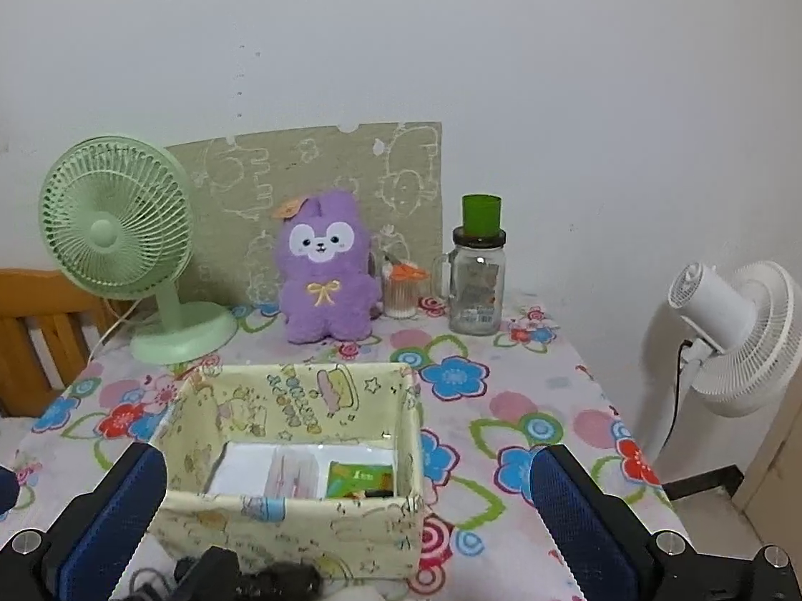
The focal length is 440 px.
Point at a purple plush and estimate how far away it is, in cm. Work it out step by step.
Location: (328, 295)
Endpoints: (280, 270), (367, 263)
Span in the image = √((367 - 280)² + (270 - 263)²) = 87 px
Real span ≈ 12.4 cm
Depth = focal length × real span / span in the image = 440 × 12.4 / 87 = 62.7 cm
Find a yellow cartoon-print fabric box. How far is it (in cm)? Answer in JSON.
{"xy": [285, 405], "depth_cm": 39.4}
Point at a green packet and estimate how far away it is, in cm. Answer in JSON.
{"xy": [348, 479], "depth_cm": 34.2}
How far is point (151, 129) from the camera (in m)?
0.621
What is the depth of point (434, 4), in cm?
52.1
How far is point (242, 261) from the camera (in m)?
0.724
